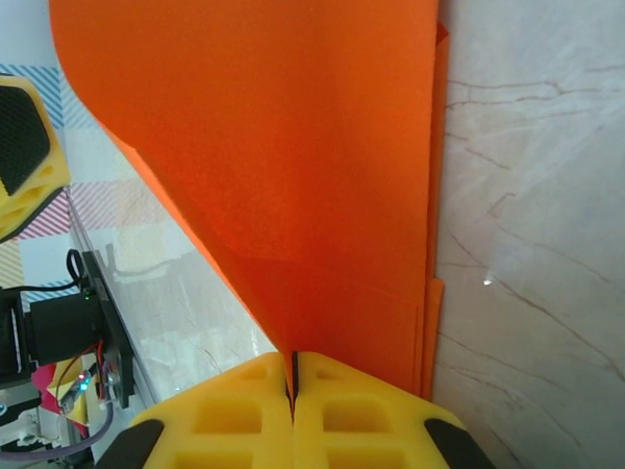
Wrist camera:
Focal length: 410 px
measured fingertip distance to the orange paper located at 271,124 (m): 0.056
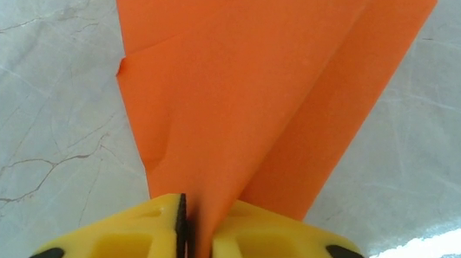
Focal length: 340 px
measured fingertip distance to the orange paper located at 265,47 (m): 0.051
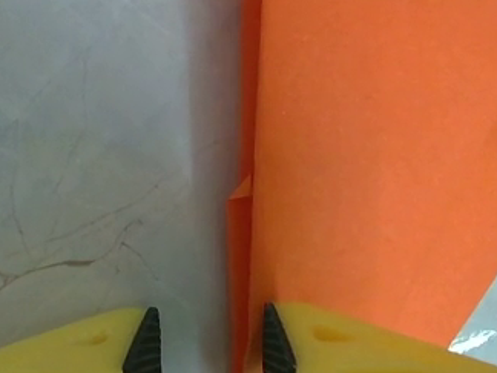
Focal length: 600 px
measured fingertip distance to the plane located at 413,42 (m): 0.054
